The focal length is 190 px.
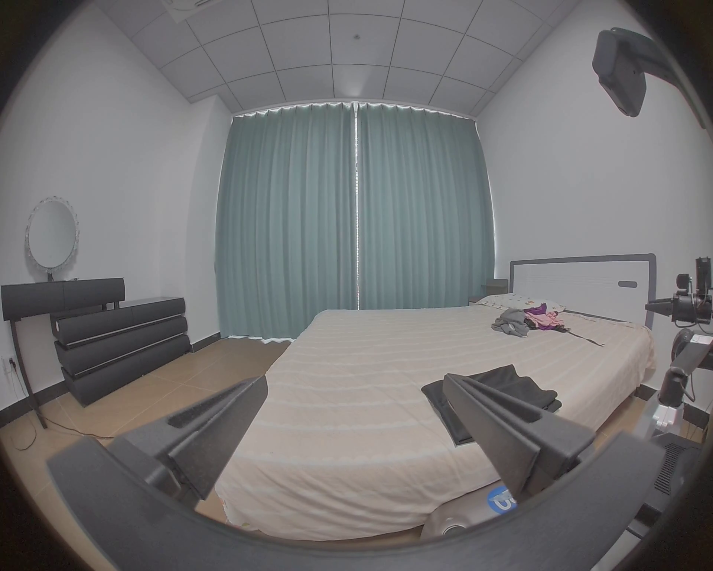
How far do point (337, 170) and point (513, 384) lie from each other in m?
2.225

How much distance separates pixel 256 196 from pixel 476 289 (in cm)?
273.8

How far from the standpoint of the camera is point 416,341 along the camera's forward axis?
84.9 centimetres

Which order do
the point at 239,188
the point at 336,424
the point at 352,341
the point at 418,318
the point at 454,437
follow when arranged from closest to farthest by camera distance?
the point at 454,437
the point at 336,424
the point at 352,341
the point at 418,318
the point at 239,188

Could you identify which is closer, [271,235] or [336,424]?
[336,424]

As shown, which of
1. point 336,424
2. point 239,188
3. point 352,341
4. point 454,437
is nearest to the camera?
point 454,437

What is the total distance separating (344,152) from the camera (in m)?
1.869

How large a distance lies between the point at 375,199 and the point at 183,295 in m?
2.153

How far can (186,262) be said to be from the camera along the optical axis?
57.36 inches

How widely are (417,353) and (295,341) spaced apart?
1.773 feet

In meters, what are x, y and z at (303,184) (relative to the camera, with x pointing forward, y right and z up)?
(1.890, -0.568, 1.091)

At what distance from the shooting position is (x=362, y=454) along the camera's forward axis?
274 millimetres

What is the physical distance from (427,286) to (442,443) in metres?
1.872

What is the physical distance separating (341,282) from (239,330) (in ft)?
4.313

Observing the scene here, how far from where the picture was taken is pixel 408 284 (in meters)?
2.009

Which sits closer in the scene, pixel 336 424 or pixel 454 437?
pixel 454 437

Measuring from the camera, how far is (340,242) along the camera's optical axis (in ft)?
6.399

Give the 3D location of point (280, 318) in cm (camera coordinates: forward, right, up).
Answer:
(199.8, -82.4, -34.9)

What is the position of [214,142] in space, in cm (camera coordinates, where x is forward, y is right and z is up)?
(155.9, -161.3, 164.2)

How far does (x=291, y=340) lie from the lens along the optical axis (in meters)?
2.020

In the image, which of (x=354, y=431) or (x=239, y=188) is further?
(x=239, y=188)

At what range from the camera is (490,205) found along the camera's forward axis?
197.6 cm

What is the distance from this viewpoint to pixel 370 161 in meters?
1.884
